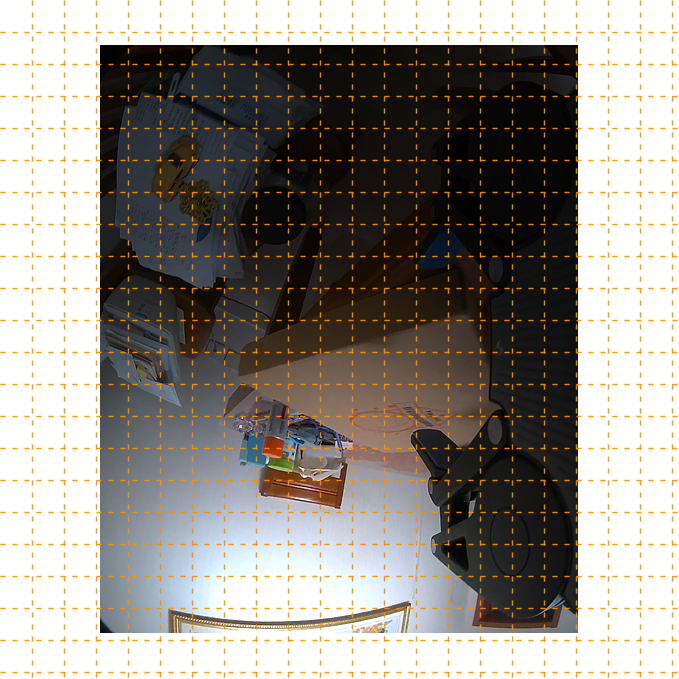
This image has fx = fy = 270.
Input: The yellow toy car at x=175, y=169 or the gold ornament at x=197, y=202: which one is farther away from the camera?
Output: the gold ornament
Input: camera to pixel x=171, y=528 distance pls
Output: about 72.7 cm
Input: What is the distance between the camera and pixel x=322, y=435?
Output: about 46.0 cm
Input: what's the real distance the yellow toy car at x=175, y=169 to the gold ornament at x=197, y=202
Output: about 7.2 cm
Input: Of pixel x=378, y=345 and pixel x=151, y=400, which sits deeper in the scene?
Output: pixel x=151, y=400
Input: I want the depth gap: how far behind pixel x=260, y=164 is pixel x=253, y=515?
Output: about 65.2 cm
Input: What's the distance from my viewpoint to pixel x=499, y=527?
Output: about 4.8 cm
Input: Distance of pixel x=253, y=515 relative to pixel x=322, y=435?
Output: about 85.3 cm
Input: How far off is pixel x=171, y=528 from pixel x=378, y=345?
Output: about 116.8 cm
